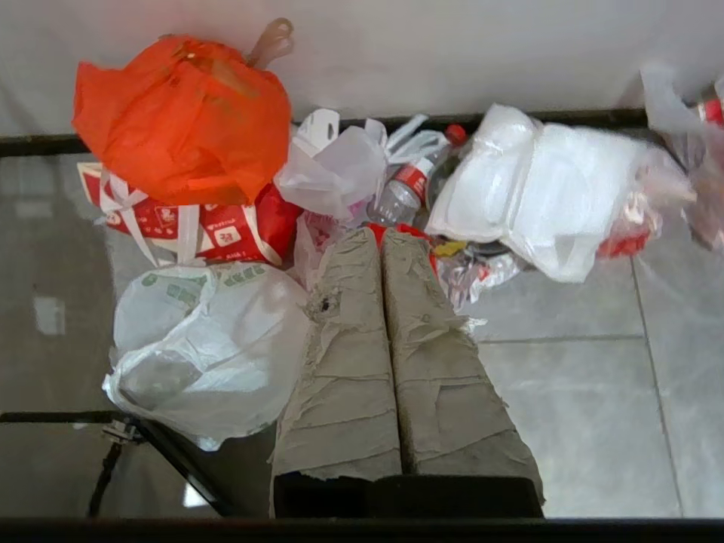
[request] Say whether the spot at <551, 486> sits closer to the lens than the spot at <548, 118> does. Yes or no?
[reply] Yes
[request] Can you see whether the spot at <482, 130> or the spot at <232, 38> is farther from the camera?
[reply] spot at <482, 130>
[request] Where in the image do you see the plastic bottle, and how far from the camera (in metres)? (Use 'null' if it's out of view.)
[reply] <405, 188>, 0.753 meters
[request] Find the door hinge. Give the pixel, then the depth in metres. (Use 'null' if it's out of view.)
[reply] null
